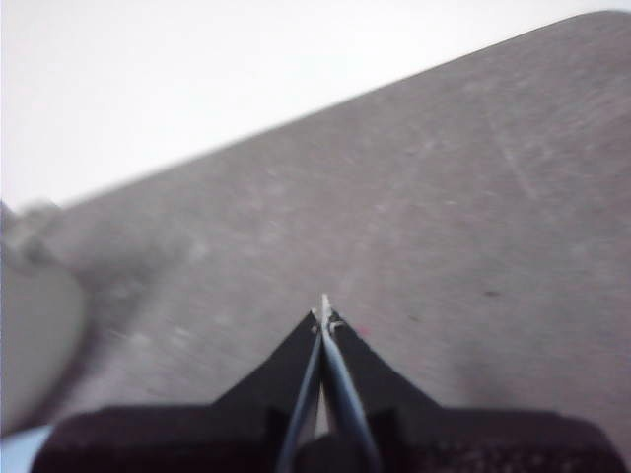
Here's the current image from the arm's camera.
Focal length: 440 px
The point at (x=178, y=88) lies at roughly 69.7 cm from the camera.
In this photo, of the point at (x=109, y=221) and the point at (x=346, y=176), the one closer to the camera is the point at (x=346, y=176).
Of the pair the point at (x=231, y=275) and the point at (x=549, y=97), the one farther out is the point at (x=549, y=97).
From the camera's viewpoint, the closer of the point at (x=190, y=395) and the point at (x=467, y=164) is the point at (x=190, y=395).
